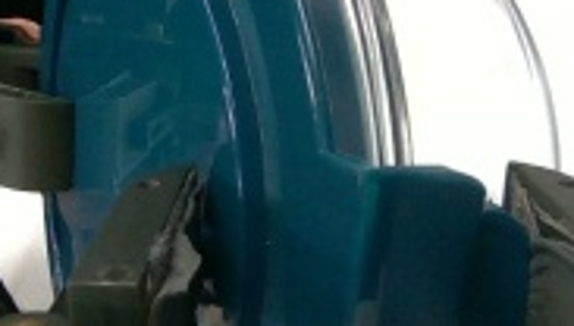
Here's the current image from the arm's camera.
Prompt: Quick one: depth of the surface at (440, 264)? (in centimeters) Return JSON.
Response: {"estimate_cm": 7.6}

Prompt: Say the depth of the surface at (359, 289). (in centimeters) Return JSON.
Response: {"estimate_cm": 7.2}

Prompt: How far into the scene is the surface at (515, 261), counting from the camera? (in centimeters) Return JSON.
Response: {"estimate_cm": 8.5}

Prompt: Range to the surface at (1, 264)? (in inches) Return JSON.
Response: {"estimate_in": 15.4}

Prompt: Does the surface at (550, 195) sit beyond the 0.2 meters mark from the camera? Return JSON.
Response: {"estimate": false}

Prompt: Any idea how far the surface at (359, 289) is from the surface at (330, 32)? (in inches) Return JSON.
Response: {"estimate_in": 1.2}

